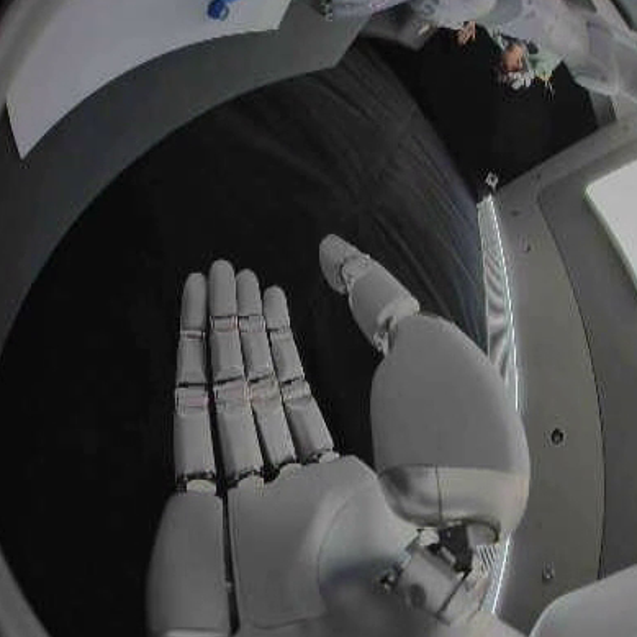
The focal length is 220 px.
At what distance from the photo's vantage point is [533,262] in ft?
5.200

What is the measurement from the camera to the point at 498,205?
93.41 inches

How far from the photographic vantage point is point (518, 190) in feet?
6.926

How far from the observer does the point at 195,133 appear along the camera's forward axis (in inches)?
10.83

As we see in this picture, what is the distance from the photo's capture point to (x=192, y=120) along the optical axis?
27.2 cm

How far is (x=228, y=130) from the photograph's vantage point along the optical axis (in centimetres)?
31.2
